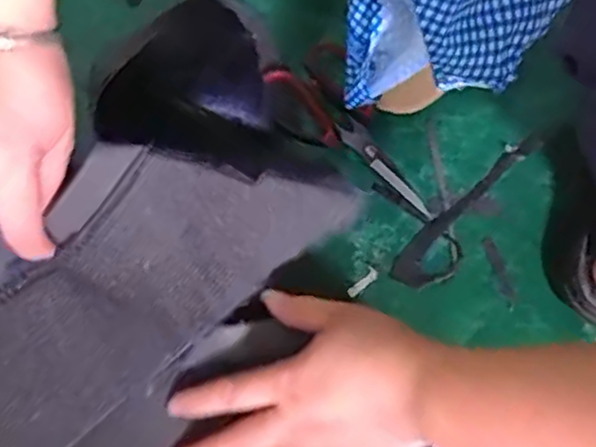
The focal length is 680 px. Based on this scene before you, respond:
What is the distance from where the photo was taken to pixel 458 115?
1.983 feet

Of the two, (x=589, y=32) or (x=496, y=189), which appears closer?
(x=589, y=32)

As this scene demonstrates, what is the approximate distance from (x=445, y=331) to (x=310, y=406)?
0.210m

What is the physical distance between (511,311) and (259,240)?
26.1cm

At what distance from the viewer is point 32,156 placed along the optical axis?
0.322m

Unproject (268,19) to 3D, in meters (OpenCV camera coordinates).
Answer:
(-0.029, -0.196, 0.652)

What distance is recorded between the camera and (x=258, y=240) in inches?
14.36

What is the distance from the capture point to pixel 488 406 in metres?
0.301

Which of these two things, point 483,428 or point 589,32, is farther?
point 483,428

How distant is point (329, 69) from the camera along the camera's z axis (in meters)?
0.629

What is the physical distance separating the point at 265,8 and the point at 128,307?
1.251ft

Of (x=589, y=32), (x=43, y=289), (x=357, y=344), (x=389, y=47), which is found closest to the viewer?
(x=589, y=32)

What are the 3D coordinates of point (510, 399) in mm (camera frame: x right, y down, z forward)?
(93, 77, 298)

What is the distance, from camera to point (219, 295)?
1.234 feet

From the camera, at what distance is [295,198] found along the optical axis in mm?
349

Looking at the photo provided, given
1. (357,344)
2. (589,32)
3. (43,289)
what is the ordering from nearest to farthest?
(589,32)
(357,344)
(43,289)

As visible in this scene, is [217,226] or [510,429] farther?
[217,226]

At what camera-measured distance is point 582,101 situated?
615mm

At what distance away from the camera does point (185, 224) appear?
37.5 centimetres

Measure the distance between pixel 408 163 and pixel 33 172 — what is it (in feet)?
1.125

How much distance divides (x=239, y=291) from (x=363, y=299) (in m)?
0.188

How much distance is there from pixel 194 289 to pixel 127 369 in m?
0.057

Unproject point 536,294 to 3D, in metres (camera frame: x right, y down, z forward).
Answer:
(0.190, 0.057, 0.539)
